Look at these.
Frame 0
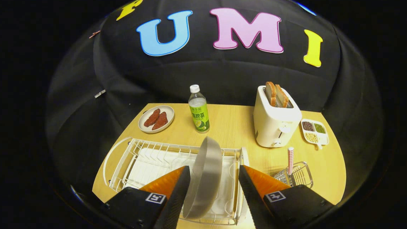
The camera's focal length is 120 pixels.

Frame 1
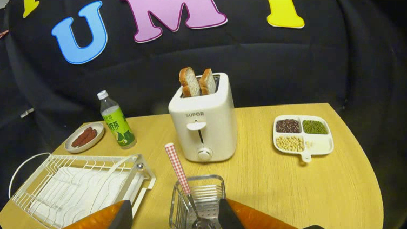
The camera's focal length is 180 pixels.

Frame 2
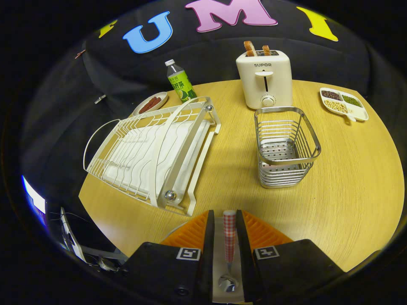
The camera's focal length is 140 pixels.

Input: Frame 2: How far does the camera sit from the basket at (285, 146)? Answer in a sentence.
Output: The basket at (285, 146) sits 23.2cm from the camera.
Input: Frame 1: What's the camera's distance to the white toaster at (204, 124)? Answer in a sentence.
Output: The range from the camera to the white toaster at (204, 124) is 33.1cm.
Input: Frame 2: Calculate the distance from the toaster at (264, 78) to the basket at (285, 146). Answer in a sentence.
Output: The direct distance between the toaster at (264, 78) and the basket at (285, 146) works out to 17.2cm.
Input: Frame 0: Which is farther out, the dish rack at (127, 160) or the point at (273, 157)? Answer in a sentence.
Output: Given the dish rack at (127, 160) and the point at (273, 157), the farther one from the lens is the dish rack at (127, 160).
